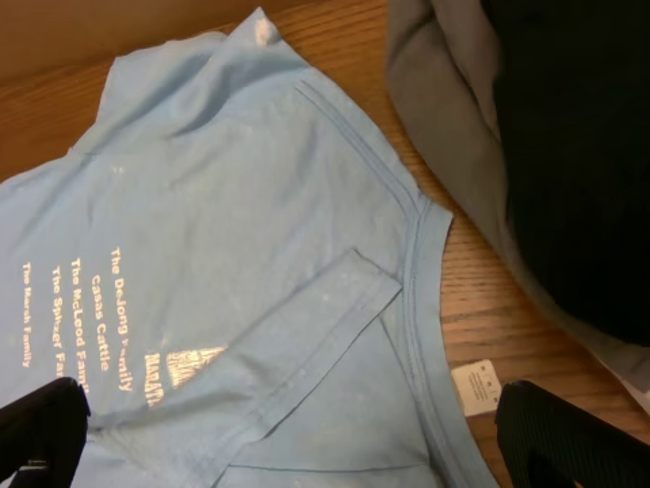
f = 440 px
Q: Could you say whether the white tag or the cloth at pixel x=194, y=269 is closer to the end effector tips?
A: white tag
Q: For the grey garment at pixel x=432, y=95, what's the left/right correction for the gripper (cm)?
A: 8.0 to the right
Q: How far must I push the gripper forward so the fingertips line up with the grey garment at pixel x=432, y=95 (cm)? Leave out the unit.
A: 19.4
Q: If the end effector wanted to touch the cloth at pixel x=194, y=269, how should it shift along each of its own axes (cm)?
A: 7.3 to the left, 8.2 down, 21.5 forward
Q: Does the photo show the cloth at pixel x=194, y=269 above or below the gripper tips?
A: above
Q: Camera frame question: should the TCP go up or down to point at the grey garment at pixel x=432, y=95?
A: up
